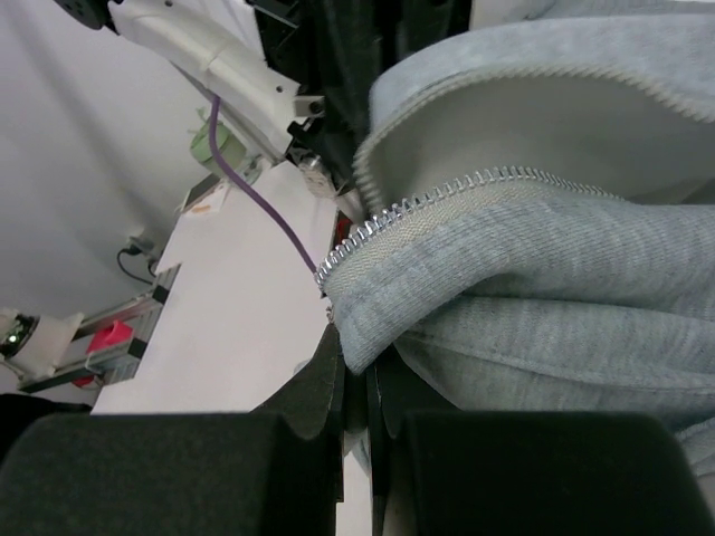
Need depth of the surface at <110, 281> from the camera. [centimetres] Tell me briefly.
Approximately 130.1 cm.
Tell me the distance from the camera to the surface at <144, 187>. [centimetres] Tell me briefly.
Depth: 112.6 cm.
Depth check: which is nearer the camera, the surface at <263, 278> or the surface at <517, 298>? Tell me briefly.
It looks like the surface at <517, 298> is nearer.
